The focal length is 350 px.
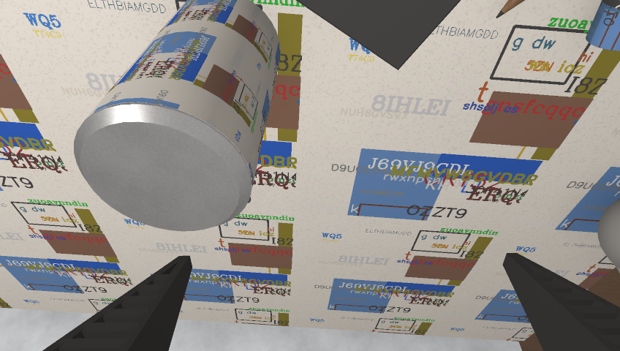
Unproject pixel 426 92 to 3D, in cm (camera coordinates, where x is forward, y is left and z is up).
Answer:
(23.9, -7.9, 5.6)

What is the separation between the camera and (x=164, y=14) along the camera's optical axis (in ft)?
0.688

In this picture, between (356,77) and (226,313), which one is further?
(226,313)

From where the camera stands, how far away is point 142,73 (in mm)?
129

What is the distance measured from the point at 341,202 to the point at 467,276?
18.9 centimetres

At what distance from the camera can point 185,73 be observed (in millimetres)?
131

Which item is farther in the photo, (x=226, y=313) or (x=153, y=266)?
(x=226, y=313)

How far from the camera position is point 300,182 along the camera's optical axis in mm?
304

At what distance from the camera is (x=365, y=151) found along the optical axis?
0.277 metres

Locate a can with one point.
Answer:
(186,119)

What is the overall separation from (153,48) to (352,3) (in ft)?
0.276

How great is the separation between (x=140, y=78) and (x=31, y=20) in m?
0.153

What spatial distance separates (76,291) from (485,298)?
0.518 m

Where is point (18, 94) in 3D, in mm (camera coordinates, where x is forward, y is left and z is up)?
(253, 208, 58)

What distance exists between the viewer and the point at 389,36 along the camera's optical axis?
13.0 centimetres

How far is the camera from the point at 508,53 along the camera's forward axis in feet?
0.716

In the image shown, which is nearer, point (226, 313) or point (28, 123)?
point (28, 123)

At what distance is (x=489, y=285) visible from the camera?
41.0 cm
